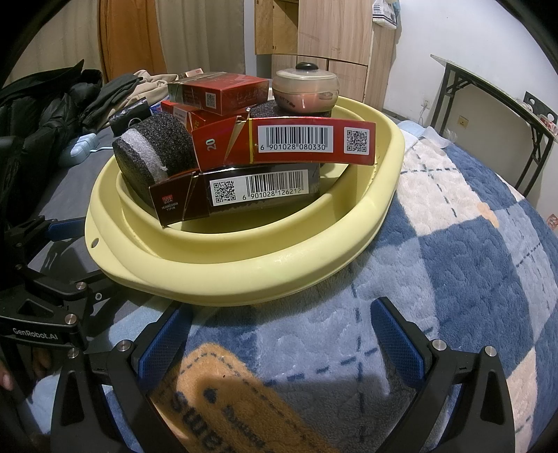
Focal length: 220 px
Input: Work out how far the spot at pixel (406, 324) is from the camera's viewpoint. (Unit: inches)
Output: 3.2 in
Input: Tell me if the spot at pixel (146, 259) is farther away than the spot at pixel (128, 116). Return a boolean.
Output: false
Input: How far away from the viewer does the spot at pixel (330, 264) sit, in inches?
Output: 3.6 in
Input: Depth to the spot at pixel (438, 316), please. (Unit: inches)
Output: 4.1 in
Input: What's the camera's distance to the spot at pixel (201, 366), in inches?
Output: 3.8 in
